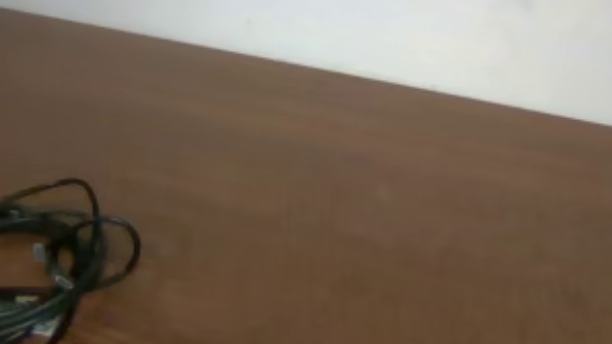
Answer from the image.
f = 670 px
### Depth-wise, which is further back, point (157, 293) or point (351, 227)?
A: point (351, 227)
B: point (157, 293)
A

### Which one is deeper in the image, point (89, 25) or point (244, 77)?
A: point (244, 77)
B: point (89, 25)
B

### Between point (207, 155) and point (11, 204), which is nearer the lens?
A: point (11, 204)
B: point (207, 155)
A

### Let me check the distance from point (157, 293) to point (351, 227).
A: 278mm
B: 128mm
C: 605mm
D: 1315mm
B

### Please report the distance between the lens and point (425, 252).
A: 200mm
B: 416mm
C: 96mm
B

